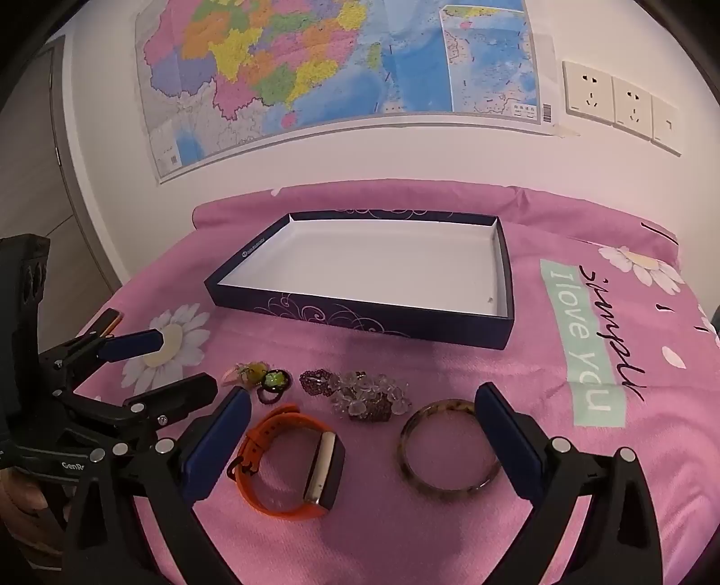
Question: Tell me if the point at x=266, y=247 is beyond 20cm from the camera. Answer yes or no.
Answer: Yes

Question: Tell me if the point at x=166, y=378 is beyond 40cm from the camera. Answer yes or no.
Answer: No

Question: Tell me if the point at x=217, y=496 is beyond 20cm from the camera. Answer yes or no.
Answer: No

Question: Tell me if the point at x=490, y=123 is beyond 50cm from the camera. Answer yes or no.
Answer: No

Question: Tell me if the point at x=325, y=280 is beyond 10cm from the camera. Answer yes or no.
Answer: Yes

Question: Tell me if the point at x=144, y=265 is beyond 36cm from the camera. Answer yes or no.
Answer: Yes

